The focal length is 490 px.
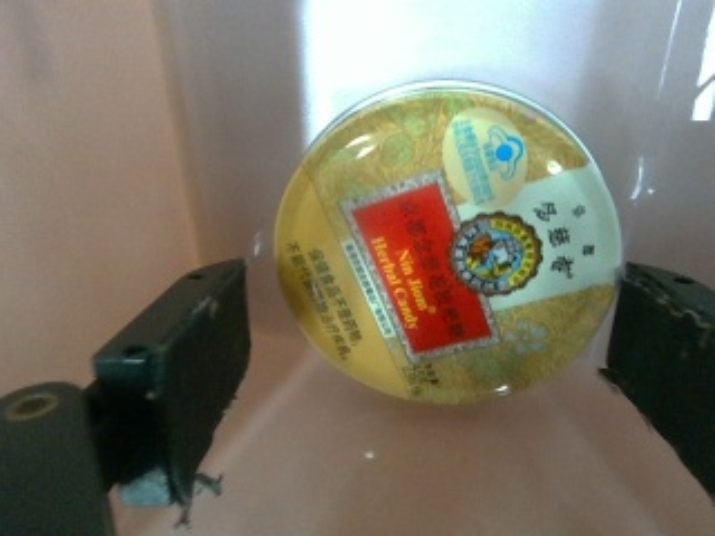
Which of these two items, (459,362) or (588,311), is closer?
(588,311)

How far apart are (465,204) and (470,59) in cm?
3.2

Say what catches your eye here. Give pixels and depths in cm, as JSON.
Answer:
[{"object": "round candy tin", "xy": [450, 240], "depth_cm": 9.5}]

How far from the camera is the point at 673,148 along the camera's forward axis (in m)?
0.10

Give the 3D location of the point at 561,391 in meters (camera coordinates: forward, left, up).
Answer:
(0.136, -0.058, -0.035)

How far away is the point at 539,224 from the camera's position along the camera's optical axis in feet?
0.30

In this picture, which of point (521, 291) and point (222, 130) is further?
point (222, 130)

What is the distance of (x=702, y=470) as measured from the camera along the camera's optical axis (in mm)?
71

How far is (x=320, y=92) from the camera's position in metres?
0.11

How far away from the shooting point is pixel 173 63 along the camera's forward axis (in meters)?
0.11

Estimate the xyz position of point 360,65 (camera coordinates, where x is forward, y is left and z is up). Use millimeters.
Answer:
(104, -1, 43)

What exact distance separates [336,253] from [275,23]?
0.05 m

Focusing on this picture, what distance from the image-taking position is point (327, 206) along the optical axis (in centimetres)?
9.7

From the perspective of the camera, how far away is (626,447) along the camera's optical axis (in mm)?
139

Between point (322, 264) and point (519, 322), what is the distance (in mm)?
43

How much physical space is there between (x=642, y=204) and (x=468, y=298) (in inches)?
1.85

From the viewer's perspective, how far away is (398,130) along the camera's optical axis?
0.09m

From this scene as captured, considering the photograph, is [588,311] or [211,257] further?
[211,257]
